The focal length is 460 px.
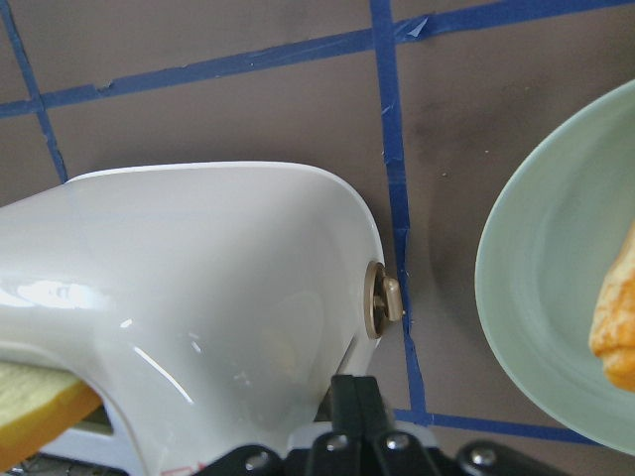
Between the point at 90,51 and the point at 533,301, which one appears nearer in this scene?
the point at 533,301

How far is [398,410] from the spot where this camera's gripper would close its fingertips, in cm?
17.0

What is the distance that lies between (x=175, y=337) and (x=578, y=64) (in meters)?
0.201

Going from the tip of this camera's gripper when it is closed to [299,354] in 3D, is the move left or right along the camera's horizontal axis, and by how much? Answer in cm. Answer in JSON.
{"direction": "left", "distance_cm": 1.9}

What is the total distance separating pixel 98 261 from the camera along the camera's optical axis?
155mm

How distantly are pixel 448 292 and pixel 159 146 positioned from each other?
203 millimetres

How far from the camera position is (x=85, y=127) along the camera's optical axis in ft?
1.023

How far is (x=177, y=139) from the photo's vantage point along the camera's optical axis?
29.0 cm

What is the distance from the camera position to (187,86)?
27.3 cm

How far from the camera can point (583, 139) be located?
0.664 ft

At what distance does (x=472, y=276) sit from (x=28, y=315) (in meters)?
0.210

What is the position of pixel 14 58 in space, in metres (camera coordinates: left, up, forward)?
(0.210, 0.121, 0.310)

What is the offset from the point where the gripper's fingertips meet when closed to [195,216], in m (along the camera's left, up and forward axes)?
(0.062, 0.067, 0.025)

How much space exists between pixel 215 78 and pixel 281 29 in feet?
0.164

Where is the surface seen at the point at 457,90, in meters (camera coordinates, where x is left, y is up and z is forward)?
(-0.066, 0.070, 0.223)

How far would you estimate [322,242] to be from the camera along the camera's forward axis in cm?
19.9

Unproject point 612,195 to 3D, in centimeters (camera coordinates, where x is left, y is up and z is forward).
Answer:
(-13.6, 1.8, 21.5)

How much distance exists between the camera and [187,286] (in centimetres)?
14.3

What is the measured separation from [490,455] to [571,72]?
175 millimetres

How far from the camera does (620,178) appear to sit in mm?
211

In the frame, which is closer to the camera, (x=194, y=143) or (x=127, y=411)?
(x=127, y=411)

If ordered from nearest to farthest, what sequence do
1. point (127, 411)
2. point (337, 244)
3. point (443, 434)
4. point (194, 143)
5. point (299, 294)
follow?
point (127, 411), point (299, 294), point (337, 244), point (194, 143), point (443, 434)

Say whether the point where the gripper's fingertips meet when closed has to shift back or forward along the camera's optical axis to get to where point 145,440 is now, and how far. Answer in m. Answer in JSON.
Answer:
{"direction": "back", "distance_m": 0.020}

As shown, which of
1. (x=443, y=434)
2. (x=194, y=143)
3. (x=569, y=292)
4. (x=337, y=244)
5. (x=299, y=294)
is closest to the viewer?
(x=299, y=294)

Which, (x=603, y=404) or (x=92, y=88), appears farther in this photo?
(x=92, y=88)

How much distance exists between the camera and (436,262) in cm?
26.2

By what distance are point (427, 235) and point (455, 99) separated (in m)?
0.075
